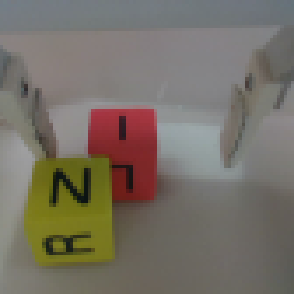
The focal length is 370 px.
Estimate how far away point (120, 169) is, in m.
0.175
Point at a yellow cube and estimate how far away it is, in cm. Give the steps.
Pixel: (68, 215)
Endpoints: (70, 159), (70, 260)
Apparent size = 260 - 159 = 101 px
Physical size ≈ 4.3 cm
Distance = focal length * physical size / apparent size = 370 * 4.3 / 101 = 15.8 cm
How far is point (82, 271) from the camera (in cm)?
16.3
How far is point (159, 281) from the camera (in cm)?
16.1
